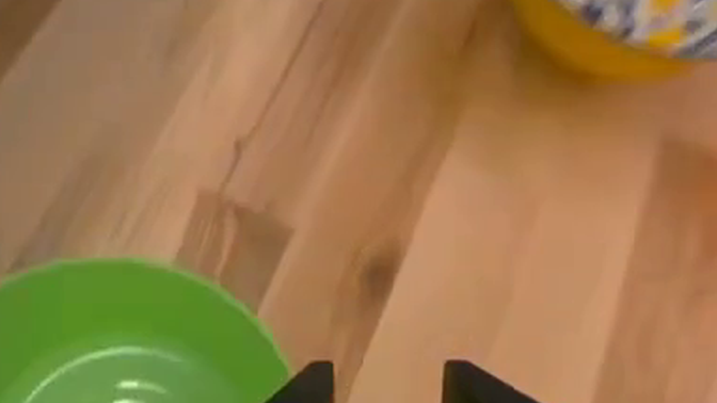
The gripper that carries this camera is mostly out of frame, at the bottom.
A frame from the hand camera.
* **the green bowl at (x=63, y=394) vert. offset from the gripper's centerline, wrist cam:** down by 2 inches
* **L/R offset from the fingertips to the green bowl at (x=63, y=394):** left by 4 inches
* **the green bowl at (x=63, y=394) depth:** 8 inches
